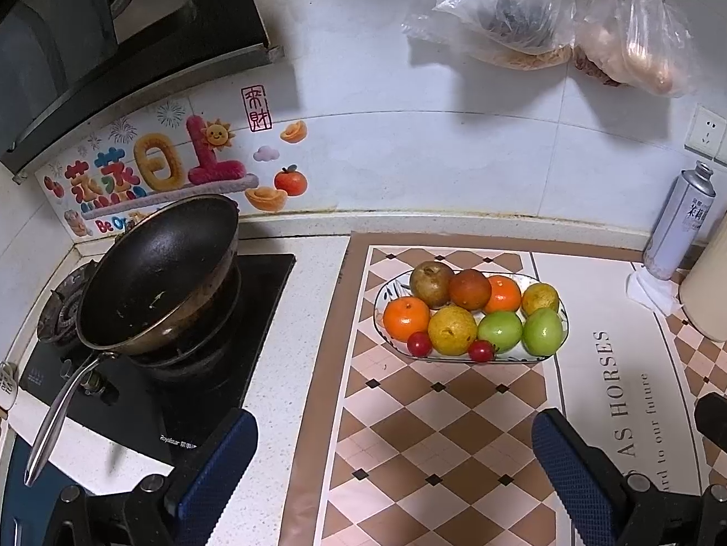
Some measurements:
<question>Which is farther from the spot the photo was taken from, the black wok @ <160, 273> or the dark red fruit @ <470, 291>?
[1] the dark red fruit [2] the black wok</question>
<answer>[2]</answer>
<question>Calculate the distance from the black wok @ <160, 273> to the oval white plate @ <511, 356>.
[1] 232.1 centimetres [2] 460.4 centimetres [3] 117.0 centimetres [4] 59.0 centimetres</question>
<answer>[4]</answer>
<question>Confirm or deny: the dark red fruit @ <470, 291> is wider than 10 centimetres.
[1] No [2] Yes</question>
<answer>[1]</answer>
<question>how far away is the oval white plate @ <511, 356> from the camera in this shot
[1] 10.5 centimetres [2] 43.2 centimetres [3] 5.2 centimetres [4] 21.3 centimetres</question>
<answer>[2]</answer>
